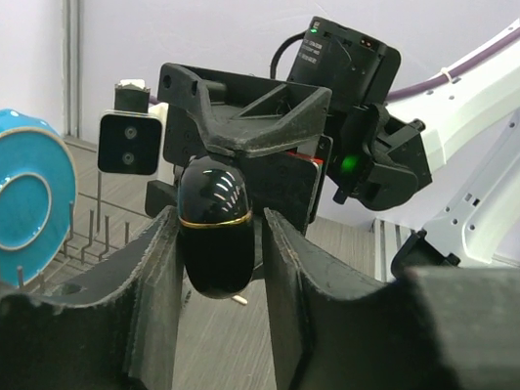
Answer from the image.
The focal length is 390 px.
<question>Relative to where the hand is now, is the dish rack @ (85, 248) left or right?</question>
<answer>Left.</answer>
